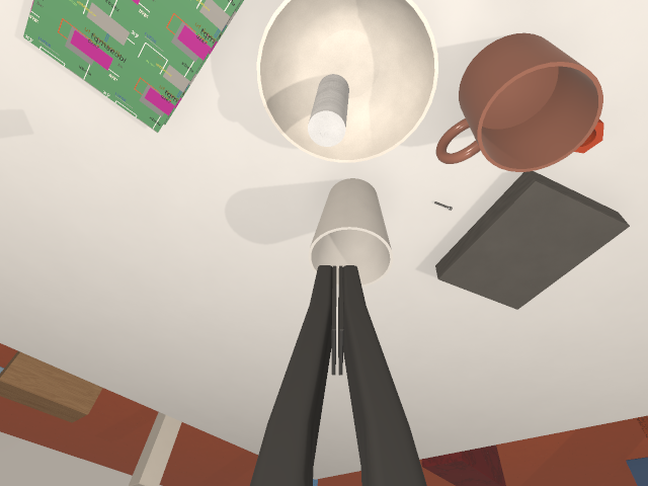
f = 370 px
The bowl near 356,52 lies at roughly 33.8 centimeters from the camera.
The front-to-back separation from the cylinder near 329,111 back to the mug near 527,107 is 7.1 centimeters.
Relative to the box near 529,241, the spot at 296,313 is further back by 17.8 centimeters.
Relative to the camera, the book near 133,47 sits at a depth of 33.6 centimeters.
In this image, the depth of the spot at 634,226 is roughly 44.5 centimeters.
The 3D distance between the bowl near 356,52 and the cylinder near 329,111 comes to 9.3 centimeters.
